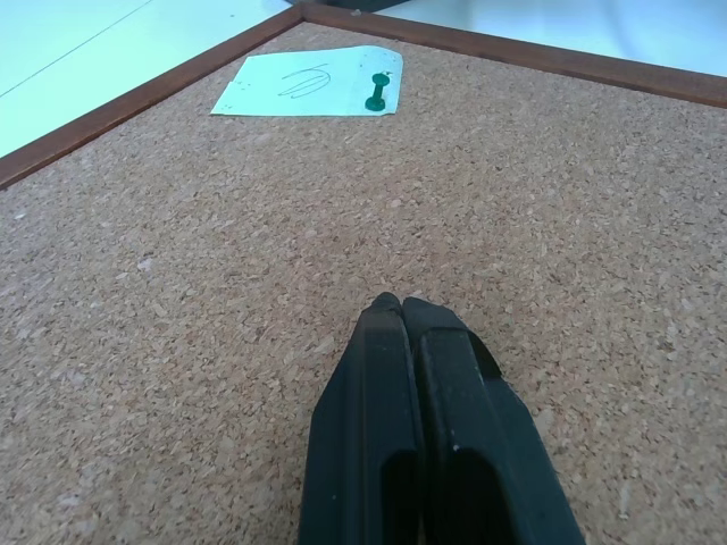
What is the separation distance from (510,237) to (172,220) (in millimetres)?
102

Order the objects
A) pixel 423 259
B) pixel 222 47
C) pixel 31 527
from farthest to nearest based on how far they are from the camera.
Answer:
1. pixel 222 47
2. pixel 423 259
3. pixel 31 527

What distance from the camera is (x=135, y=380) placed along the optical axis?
0.105 meters

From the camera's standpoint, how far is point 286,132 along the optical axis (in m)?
0.169

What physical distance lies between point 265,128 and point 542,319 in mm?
122

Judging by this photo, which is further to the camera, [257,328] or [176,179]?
[176,179]

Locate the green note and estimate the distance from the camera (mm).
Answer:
[308, 84], 192 mm

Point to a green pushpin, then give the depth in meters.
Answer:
[376,98], 0.179 meters

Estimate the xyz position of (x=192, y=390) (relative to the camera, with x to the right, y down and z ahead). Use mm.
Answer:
(-38, 27, 102)

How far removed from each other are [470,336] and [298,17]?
0.222 m

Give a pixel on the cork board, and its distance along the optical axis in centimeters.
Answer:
(172, 341), 11.1 centimeters

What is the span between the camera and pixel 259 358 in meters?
0.106

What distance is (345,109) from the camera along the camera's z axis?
0.176 meters

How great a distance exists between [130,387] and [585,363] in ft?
0.337

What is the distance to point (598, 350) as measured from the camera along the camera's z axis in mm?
100

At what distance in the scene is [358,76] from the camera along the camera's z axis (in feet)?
0.634

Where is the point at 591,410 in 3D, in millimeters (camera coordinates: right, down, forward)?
(46, 28, 91)

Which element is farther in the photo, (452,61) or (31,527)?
(452,61)

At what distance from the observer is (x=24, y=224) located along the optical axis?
0.147 meters

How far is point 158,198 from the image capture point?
0.490 ft
